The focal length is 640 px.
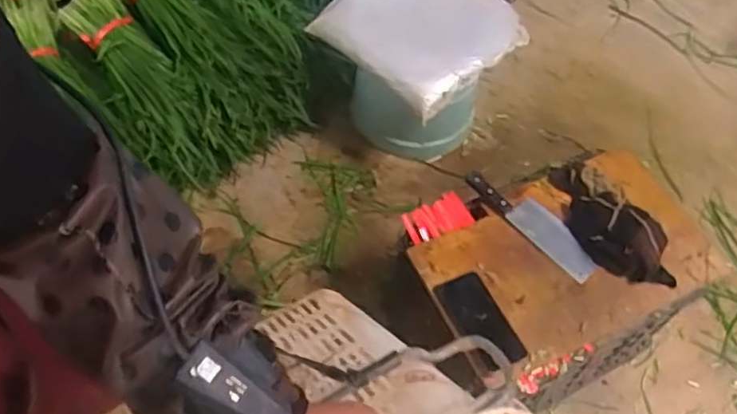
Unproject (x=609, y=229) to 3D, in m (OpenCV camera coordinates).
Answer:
(0.395, 0.038, 1.042)

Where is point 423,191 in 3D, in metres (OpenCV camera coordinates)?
(0.120, -0.032, 1.409)

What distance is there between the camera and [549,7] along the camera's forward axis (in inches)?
66.91

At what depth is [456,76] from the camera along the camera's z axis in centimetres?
125.3

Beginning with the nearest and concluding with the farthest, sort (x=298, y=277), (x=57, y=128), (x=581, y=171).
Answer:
(x=57, y=128) → (x=581, y=171) → (x=298, y=277)

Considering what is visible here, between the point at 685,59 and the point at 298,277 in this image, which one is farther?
the point at 685,59

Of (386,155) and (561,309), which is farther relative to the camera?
(386,155)

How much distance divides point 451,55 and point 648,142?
573 millimetres

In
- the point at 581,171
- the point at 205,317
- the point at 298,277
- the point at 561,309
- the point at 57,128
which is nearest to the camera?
the point at 57,128

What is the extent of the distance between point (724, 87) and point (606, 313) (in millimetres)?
929

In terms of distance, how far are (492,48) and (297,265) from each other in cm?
58.0

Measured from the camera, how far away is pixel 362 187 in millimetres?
1411

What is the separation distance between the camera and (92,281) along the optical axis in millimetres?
345

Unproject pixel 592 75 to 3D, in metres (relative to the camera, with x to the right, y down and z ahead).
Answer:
(0.554, -0.322, 1.612)

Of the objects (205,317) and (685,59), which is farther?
(685,59)

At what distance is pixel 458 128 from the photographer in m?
1.438

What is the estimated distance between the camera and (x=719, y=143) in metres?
1.547

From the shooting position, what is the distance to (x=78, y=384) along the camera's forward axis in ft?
2.097

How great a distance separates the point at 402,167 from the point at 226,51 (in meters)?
0.447

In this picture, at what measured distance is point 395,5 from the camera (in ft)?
4.209

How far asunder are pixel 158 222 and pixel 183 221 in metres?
0.017

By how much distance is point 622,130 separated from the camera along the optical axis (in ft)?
4.948

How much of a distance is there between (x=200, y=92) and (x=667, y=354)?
1069 millimetres
